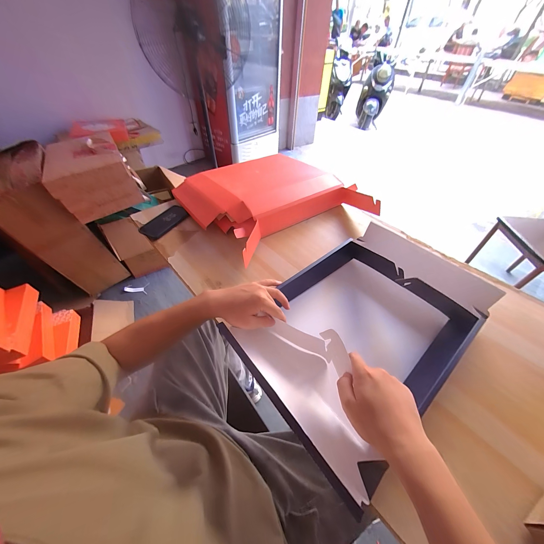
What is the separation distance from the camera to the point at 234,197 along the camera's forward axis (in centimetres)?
73.1

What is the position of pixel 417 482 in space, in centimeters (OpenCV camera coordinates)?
(15.4, 22.2, 24.7)

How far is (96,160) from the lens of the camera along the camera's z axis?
1.109 metres

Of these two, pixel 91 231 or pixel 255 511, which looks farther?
pixel 91 231

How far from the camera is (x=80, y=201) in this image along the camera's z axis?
1119mm

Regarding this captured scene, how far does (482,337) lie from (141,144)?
264.4 centimetres

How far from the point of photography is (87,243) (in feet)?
4.243

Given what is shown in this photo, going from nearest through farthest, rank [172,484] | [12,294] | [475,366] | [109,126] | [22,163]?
[172,484] < [475,366] < [12,294] < [22,163] < [109,126]

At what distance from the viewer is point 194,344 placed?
68.0 centimetres

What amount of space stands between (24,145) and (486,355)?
2052mm

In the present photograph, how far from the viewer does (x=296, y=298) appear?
0.571m

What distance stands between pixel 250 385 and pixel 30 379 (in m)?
0.840

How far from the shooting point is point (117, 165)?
1.102 meters

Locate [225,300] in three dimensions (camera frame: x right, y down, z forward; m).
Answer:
(-0.087, 0.054, 0.443)

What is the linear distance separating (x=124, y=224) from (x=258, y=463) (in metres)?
1.353

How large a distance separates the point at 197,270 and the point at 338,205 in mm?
551

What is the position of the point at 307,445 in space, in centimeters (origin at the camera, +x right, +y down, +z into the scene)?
(4.6, 22.4, 30.2)

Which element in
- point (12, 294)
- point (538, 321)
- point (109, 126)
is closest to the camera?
point (538, 321)

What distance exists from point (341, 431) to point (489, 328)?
0.442m

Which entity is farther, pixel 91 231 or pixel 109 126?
pixel 109 126

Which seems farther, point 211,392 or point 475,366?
point 211,392

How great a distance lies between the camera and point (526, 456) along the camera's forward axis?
0.369 metres

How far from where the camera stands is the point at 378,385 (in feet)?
1.037
